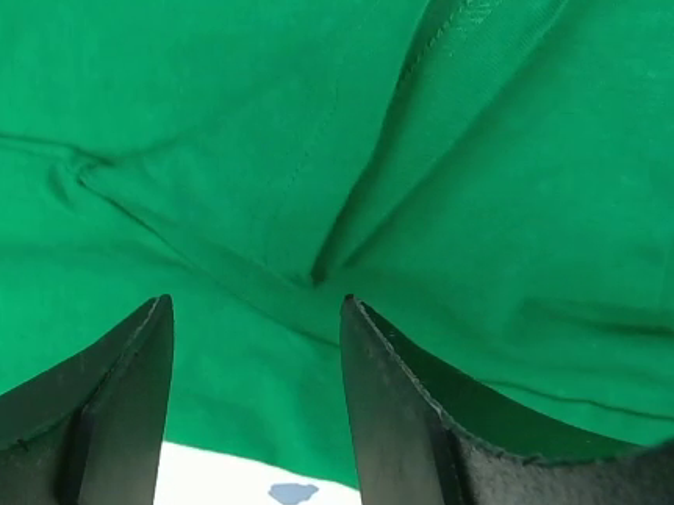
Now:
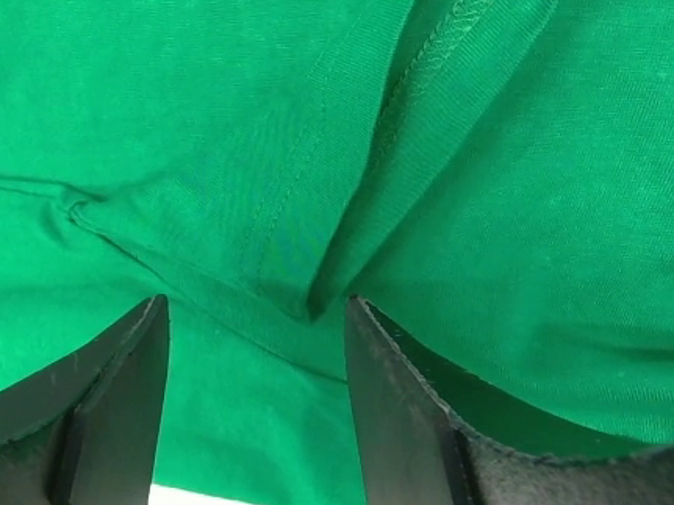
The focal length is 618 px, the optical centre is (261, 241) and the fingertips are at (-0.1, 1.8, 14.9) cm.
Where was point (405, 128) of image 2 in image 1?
[414, 111]
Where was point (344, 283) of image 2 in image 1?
[346, 255]
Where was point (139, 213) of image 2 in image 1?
[150, 179]
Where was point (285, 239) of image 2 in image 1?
[293, 211]
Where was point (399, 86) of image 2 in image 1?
[411, 71]
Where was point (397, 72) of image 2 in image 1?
[411, 58]
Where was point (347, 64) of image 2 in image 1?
[363, 47]
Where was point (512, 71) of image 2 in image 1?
[518, 64]
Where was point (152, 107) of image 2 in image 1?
[165, 74]
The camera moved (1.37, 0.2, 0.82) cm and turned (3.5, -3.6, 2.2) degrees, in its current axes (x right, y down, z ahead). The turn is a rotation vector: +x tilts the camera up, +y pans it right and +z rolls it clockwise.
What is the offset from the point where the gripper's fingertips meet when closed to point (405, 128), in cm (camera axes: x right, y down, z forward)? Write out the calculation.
Same point in image 1: (414, 111)
Lens distortion: small
Corrected for the turn = (414, 111) rotated by (-3.5, 3.6, -2.2) degrees = (449, 142)
Parallax in x = 449 - 405 = 44 px
Pixels from centre = 449 - 261 = 188 px
Depth = (focal length * move right - pixels from centre * move ahead) / parallax = (618 * 1.37 - 188 * 0.82) / 44 = (846.66 - 154.16) / 44 = 692.5 / 44 = 15.7 cm
Right of the camera = (x - centre x) * depth / focal length = (405 - 261) * 15.7 / 618 = 3.7 cm
Down from the camera = (y - centre y) * depth / focal length = (128 - 241) * 15.7 / 618 = -2.9 cm
Offset = (right, down, depth) - fingertips = (3.7, -2.9, 15.7) - (-0.1, 1.8, 14.9) = (3.8, -4.7, 0.8) cm
Between the fingers? no
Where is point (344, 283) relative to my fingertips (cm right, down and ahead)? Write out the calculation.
Same point in image 1: (346, 255)
Lens distortion: small
Corrected for the turn = (346, 255) rotated by (-3.5, 3.6, -2.2) degrees = (388, 289)
Parallax in x = 388 - 344 = 44 px
Pixels from centre = 388 - 261 = 127 px
Depth = (focal length * move right - pixels from centre * move ahead) / parallax = (618 * 1.37 - 127 * 0.82) / 44 = (846.66 - 104.14) / 44 = 742.52 / 44 = 16.9 cm
Right of the camera = (x - centre x) * depth / focal length = (344 - 261) * 16.9 / 618 = 2.3 cm
Down from the camera = (y - centre y) * depth / focal length = (283 - 241) * 16.9 / 618 = 1.1 cm
Offset = (right, down, depth) - fingertips = (2.3, 1.1, 16.9) - (-0.1, 1.8, 14.9) = (2.4, -0.7, 2.0) cm
Between the fingers? no
